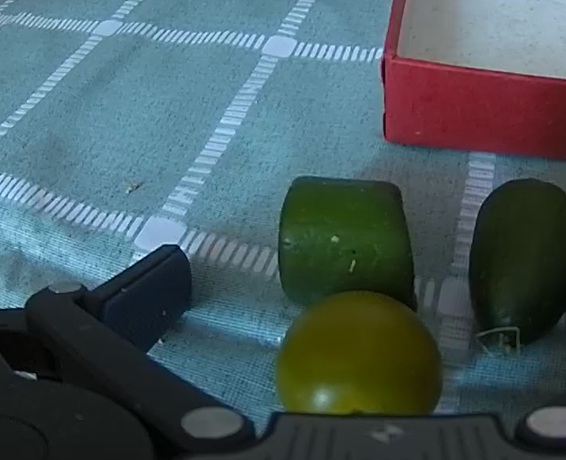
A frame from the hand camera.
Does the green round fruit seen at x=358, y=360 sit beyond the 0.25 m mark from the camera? No
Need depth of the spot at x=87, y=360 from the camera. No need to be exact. About 0.08 m
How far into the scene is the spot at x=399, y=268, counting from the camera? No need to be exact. About 0.13 m
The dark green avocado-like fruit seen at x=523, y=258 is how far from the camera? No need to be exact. About 0.13 m
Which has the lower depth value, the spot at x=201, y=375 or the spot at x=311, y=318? The spot at x=311, y=318
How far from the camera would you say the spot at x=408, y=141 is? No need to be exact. About 0.19 m
